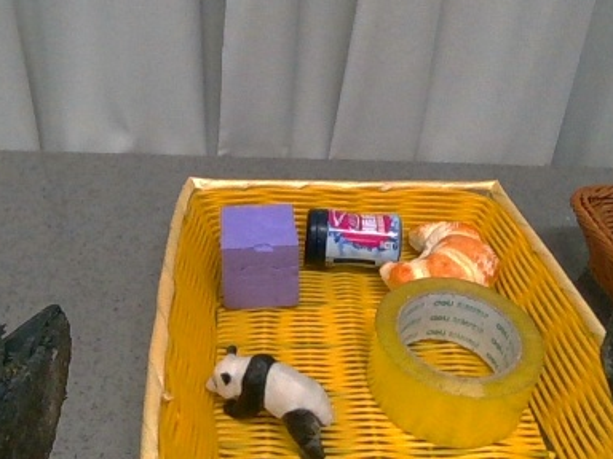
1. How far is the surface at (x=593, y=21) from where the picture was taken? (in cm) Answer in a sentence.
Relative to the camera, the surface at (x=593, y=21) sits at a depth of 68.7 centimeters.
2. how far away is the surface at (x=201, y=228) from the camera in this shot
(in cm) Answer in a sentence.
The surface at (x=201, y=228) is at a depth of 52.6 centimeters.
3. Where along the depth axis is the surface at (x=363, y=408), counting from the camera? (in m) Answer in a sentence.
The surface at (x=363, y=408) lies at roughly 0.430 meters from the camera.
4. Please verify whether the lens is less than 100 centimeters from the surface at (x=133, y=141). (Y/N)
Y.
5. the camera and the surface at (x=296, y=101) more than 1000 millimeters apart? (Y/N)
N.
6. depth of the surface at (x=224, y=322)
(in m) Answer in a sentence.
In this image, the depth of the surface at (x=224, y=322) is roughly 0.484 meters.
